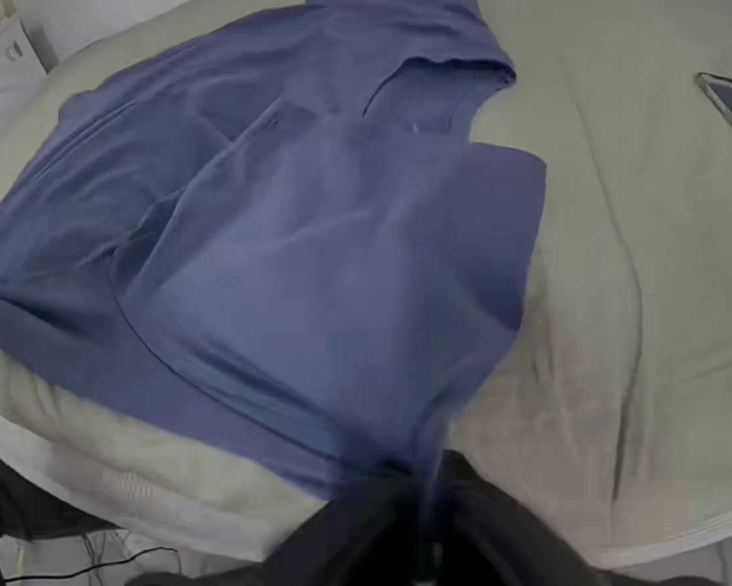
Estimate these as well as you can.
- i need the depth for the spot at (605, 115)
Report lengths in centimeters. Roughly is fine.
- 19 centimeters
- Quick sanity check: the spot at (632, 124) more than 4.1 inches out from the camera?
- yes
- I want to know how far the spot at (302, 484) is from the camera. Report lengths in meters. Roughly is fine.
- 0.14 meters
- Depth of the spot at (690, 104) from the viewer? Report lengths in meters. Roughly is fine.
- 0.19 meters
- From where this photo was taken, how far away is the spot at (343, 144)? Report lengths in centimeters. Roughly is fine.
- 20 centimeters
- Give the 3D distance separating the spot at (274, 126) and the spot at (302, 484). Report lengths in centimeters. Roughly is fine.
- 20 centimeters
